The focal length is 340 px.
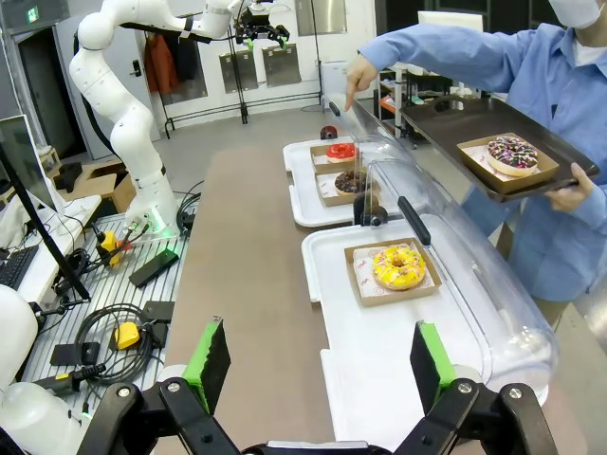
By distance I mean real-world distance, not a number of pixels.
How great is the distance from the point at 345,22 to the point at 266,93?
51.43 inches

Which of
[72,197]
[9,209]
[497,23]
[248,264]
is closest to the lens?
[248,264]

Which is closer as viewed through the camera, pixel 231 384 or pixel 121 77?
pixel 231 384

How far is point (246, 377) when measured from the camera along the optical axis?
1.584 ft

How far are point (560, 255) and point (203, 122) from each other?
4138 millimetres

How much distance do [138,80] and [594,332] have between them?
4.534 meters

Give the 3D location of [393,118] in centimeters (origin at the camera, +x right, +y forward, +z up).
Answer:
(94.3, 346.1, 125.7)

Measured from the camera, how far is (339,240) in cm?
68.4

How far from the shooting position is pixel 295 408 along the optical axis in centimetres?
43.7

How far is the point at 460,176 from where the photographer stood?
2.517m

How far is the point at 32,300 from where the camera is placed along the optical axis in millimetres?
773

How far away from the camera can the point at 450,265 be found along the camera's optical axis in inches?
14.24

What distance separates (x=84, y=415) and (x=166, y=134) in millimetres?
3947

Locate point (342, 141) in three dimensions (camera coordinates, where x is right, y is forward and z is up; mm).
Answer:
(119, 1046, 293)

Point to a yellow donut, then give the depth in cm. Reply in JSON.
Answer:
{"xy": [398, 266], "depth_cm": 59.1}

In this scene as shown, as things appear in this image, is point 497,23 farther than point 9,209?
Yes

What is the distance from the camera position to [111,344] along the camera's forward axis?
0.702 meters

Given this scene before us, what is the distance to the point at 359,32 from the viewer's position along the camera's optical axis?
11.829ft
